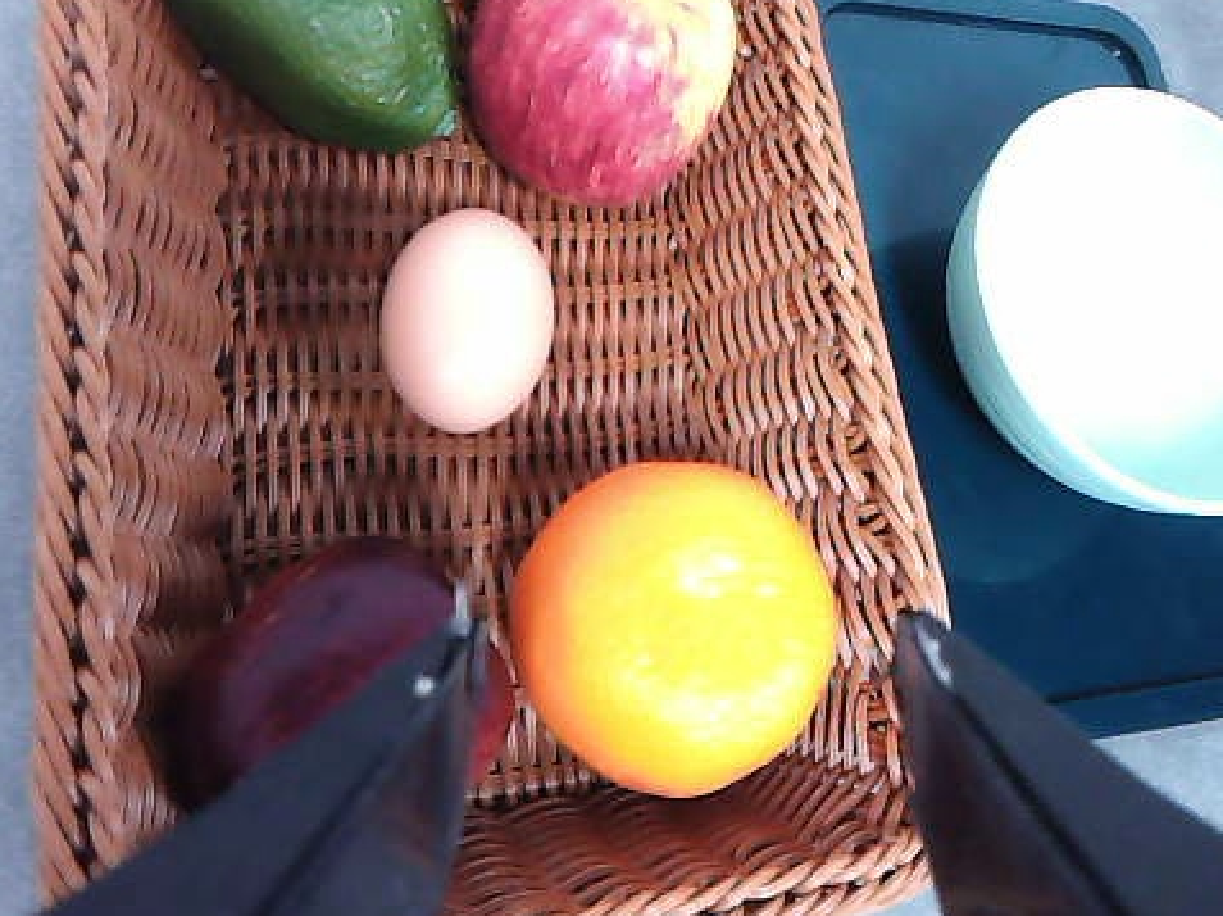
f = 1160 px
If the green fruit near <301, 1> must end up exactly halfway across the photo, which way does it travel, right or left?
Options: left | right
right

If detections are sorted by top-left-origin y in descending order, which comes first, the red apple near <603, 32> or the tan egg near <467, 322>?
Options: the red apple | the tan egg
the tan egg

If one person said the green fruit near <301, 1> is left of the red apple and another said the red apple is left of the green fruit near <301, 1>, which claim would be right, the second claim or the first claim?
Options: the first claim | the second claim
the first claim

